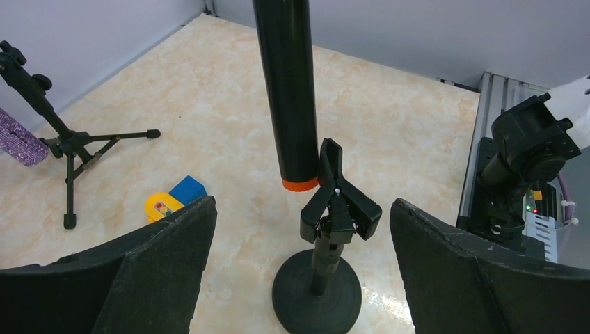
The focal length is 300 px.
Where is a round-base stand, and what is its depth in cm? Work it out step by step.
Pixel: (310, 313)
Edges: (272, 291), (360, 291)
Size in the image = 360 − 272 = 88 px
True size ≈ 10.8 cm
Depth = focal length × true size ÷ size in the image = 300 × 10.8 ÷ 88 = 36.8 cm
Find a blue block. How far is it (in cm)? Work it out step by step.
Pixel: (189, 191)
Edges: (180, 201), (199, 182)
Size in the image = √((199 − 180)² + (201 − 182)²) = 27 px
True size ≈ 3.7 cm
Depth = focal length × true size ÷ size in the image = 300 × 3.7 ÷ 27 = 41.1 cm
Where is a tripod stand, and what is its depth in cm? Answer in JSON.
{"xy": [31, 86], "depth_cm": 35.9}
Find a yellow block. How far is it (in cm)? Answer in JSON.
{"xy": [163, 204], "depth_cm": 40.8}
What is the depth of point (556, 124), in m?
0.339
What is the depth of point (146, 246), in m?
0.086
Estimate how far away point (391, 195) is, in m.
0.466
